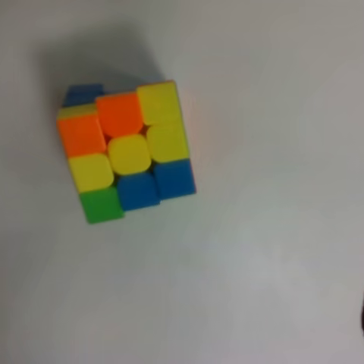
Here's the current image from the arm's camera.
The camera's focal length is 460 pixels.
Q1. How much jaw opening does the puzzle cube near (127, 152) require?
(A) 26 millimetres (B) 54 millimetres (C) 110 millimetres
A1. (B) 54 millimetres

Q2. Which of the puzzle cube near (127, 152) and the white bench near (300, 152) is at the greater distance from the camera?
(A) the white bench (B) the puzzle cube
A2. (A) the white bench

